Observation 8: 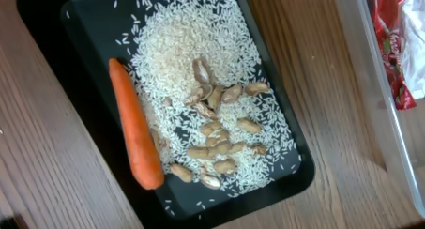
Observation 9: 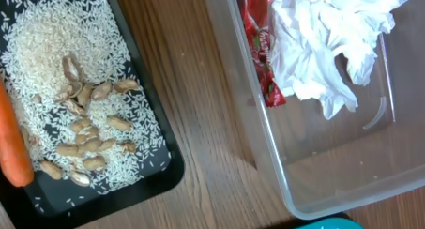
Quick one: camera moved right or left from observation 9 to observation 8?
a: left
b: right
a
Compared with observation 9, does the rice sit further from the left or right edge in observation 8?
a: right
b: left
b
